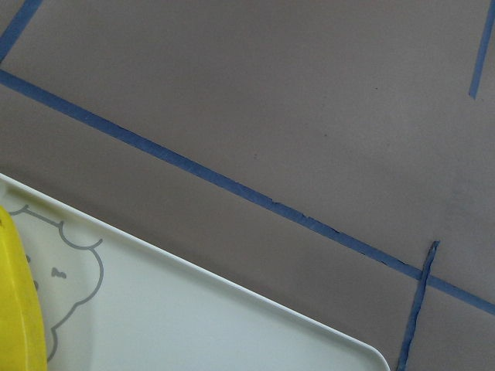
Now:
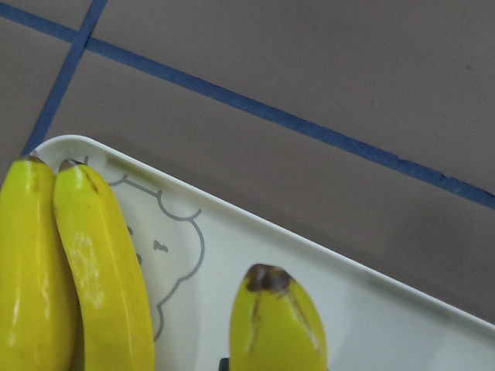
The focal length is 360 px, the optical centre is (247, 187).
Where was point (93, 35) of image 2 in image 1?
[1, 67]
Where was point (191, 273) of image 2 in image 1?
[88, 298]
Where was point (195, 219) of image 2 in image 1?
[95, 248]
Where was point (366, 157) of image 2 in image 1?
[247, 199]
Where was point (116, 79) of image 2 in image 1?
[23, 112]
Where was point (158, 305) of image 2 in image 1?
[53, 328]
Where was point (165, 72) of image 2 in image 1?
[74, 111]
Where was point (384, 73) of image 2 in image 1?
[264, 133]
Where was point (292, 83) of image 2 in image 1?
[191, 134]
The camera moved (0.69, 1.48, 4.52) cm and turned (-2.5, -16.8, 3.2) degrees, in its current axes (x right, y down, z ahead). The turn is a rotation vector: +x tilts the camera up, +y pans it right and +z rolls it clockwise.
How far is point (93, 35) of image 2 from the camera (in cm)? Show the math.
Same point in image 1: (1, 67)
Lens distortion: small
With the camera's turn undone = (1, 67) rotated by (2.5, 16.8, -3.2) degrees = (125, 77)
Disparity in y = 77 − 35 = 42 px
Pixels from centre = 77 − 187 = -110 px
Depth = (focal length × move down − pixels from centre × move ahead) / disparity = (360 × 1.48 − (-110) × 4.52) / 42 = (532.8 − (-497.2)) / 42 = 1030 / 42 = 24.5 cm
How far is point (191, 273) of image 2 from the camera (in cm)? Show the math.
Same point in image 1: (88, 298)
Lens distortion: small
With the camera's turn undone = (88, 298) rotated by (2.5, 16.8, -3.2) degrees = (209, 278)
Disparity in x = 209 − 191 = 18 px
Pixels from centre = 209 − 247 = -38 px
Depth = (focal length × move right − pixels from centre × move ahead) / disparity = (360 × 0.69 − (-38) × 4.52) / 18 = (248.4 − (-171.76)) / 18 = 420.16 / 18 = 23.3 cm
